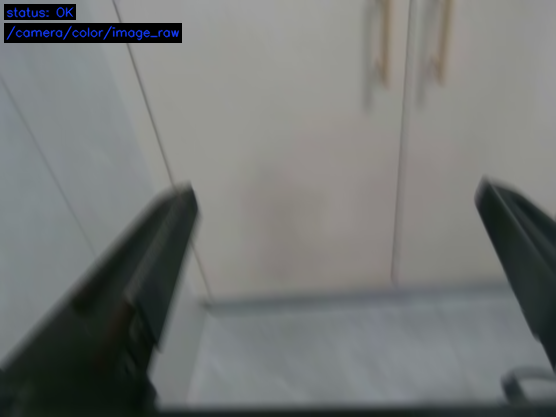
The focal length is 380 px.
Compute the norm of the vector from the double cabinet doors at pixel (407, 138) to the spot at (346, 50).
7.0 inches
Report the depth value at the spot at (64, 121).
17.5 inches
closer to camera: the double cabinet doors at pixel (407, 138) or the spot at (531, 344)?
the double cabinet doors at pixel (407, 138)
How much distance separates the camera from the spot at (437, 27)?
20.0 inches
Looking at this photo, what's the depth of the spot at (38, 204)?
15.7 inches
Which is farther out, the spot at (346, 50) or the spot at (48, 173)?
the spot at (346, 50)
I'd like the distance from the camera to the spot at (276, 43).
20.7 inches
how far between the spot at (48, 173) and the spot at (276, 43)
12.9 inches
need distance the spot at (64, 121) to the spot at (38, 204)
4.2 inches
